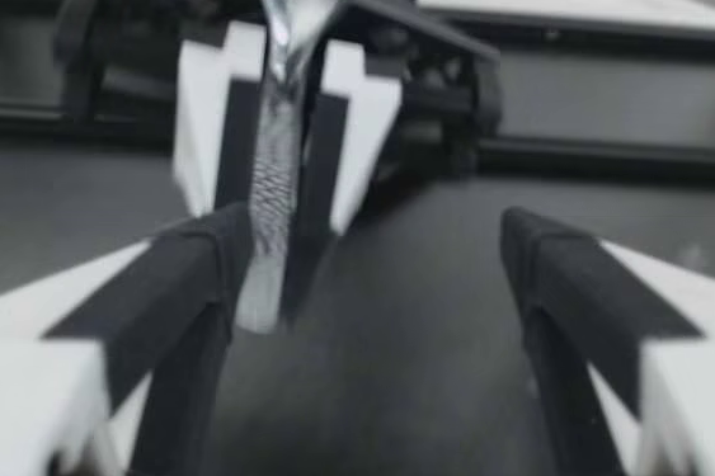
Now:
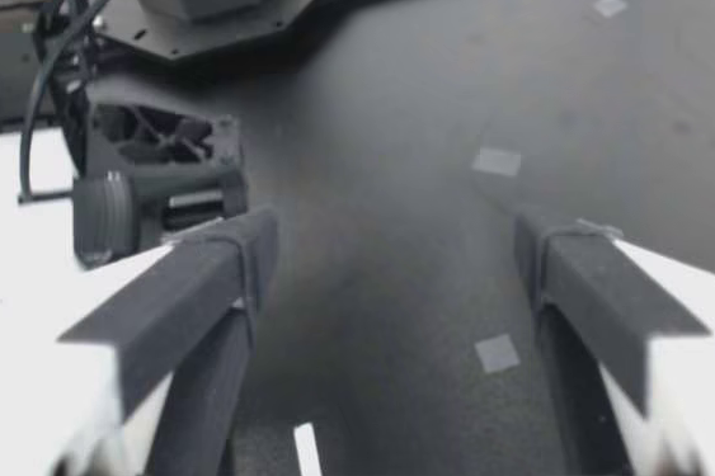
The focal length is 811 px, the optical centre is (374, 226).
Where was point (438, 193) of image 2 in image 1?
[488, 409]
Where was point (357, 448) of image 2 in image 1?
out of view
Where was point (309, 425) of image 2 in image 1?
out of view
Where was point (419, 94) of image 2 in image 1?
[492, 293]
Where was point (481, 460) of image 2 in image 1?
out of view
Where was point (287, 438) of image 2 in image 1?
out of view
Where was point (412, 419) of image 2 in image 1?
out of view
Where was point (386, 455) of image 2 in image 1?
out of view
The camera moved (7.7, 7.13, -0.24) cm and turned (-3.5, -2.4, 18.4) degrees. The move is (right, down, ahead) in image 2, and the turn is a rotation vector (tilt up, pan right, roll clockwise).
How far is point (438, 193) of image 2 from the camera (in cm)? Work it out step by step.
Same point in image 1: (488, 409)
Lens distortion: small
Without the rotation = (488, 409) rotated by (3.5, 2.4, -18.4) degrees = (565, 309)
Disparity in x = 565 - 438 = 127 px
Pixels from centre = 565 - 374 = 191 px
Depth = (focal length * move right - pixels from centre * move ahead) / disparity = (811 * 7.7 - 191 * (-0.24)) / 127 = (6244.7 - (-45.84)) / 127 = 6290.54 / 127 = 49.5 cm
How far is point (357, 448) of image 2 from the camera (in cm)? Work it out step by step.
Same point in image 1: out of view, so can't triangulate
Depth: about 40.4 cm
